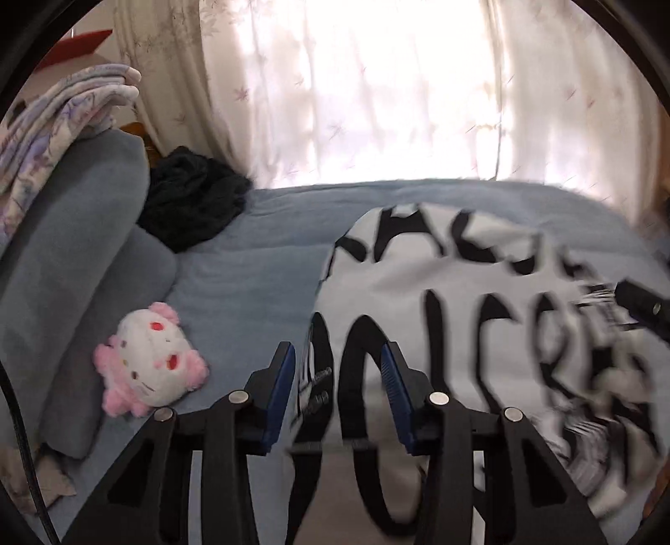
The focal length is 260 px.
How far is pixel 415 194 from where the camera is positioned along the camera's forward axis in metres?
0.53

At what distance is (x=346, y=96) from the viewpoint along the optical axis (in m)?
0.65

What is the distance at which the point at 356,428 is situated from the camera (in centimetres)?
9.6

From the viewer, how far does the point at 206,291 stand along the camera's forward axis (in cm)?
50.9

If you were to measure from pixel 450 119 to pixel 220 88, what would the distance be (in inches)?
31.40

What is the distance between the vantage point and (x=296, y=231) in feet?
2.00

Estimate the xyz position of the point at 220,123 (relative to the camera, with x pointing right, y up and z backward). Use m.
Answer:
(-0.419, 0.596, -0.744)

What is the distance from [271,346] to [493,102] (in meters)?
0.93

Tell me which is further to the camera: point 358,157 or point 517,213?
point 358,157

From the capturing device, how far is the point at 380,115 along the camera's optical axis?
26.63 inches

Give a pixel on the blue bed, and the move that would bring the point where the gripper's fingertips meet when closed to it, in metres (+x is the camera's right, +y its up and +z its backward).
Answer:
(259, 268), offset (-0.159, 0.070, -0.401)

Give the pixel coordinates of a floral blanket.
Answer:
[54,121]

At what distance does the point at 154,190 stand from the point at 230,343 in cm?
67.6

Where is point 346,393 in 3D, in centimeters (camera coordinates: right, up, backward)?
(0.5, -4.8, -10.7)

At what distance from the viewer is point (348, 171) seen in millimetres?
820

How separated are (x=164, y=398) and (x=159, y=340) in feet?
0.30

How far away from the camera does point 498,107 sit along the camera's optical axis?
0.55m

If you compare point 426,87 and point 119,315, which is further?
point 426,87

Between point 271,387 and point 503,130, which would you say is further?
point 503,130
